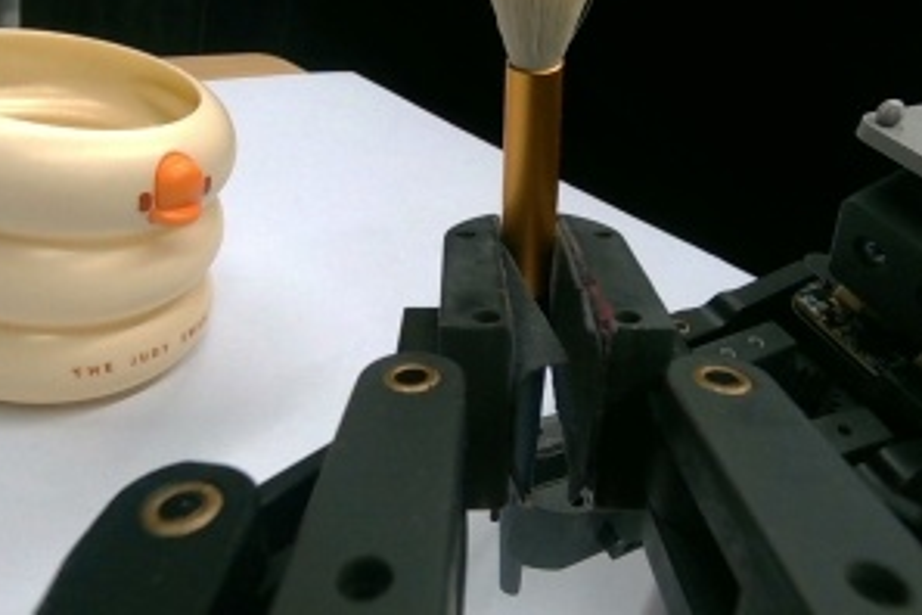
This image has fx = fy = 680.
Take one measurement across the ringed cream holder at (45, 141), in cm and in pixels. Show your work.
Real size ~ 12.6 cm
Opposite edges: (43, 32), (43, 402)
Apparent size = 402 - 32 = 370 px
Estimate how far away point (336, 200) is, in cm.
41.3
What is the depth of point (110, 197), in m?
0.187
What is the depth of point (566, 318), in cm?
9.5
